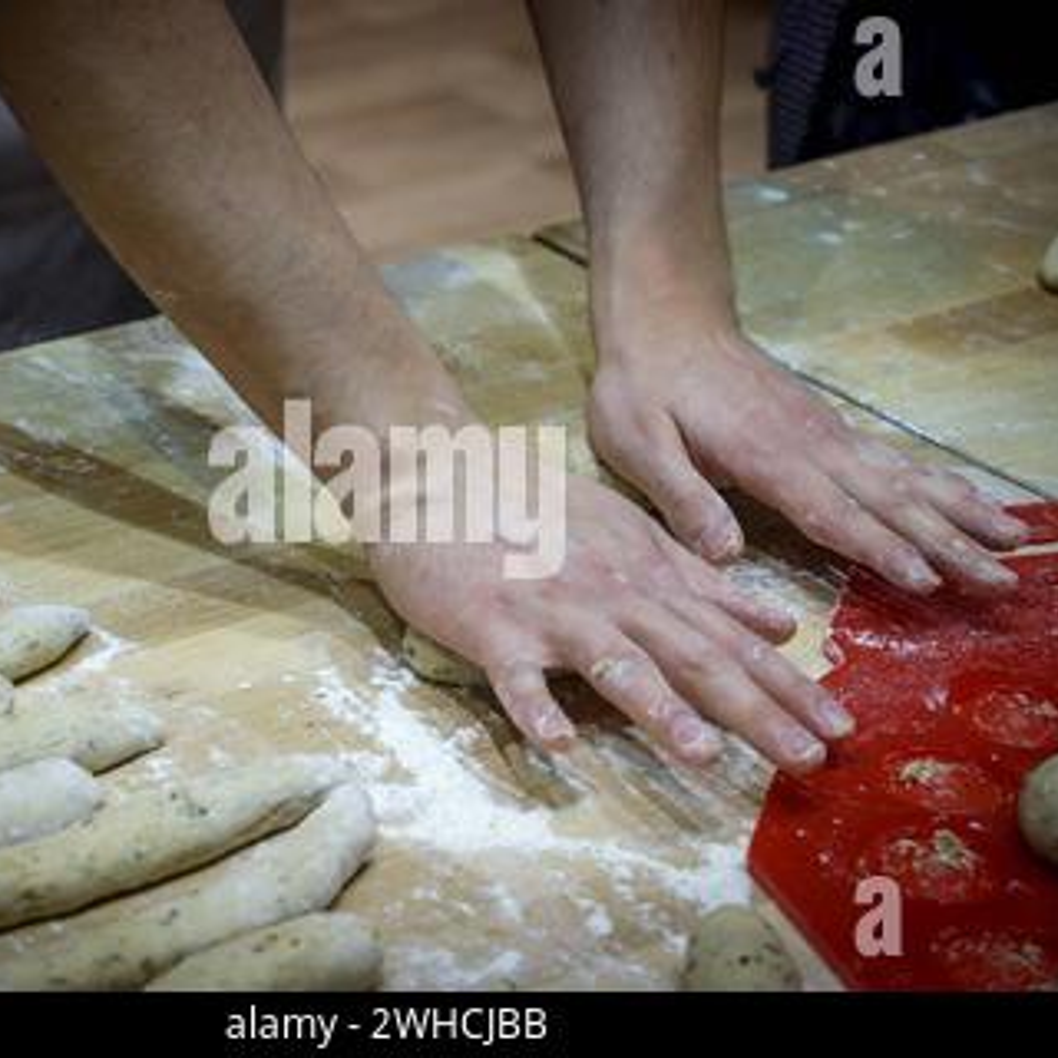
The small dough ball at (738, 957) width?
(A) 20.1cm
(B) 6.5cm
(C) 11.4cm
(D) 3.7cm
D
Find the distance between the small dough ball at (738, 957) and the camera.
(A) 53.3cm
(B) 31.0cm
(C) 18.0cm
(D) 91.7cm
D
